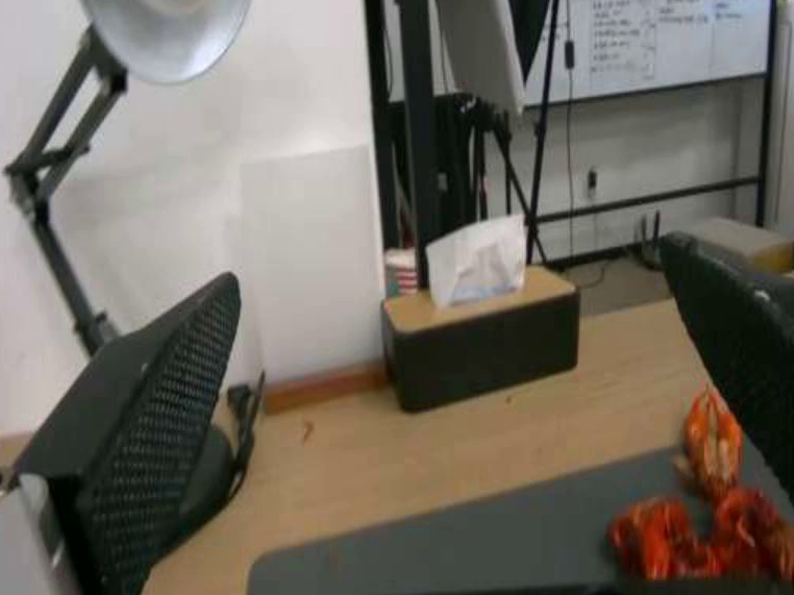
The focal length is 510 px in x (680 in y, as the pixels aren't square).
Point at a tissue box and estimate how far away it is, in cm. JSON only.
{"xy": [457, 353], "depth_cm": 57.1}
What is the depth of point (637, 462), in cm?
47.2
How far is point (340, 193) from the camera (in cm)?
58.8
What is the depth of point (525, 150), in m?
2.814
